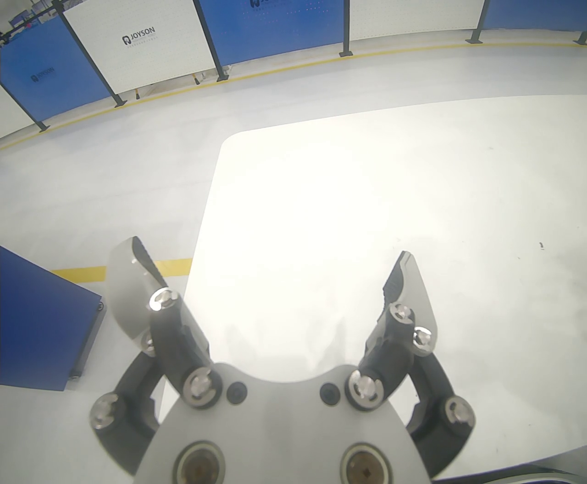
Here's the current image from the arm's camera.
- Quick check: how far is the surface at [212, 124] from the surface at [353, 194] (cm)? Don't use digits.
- two hundred twenty-two centimetres
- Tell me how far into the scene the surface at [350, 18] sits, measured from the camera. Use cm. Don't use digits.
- two hundred twenty-five centimetres
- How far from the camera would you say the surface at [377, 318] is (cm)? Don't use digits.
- twenty-five centimetres
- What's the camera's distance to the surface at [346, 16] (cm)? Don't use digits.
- two hundred twenty-one centimetres
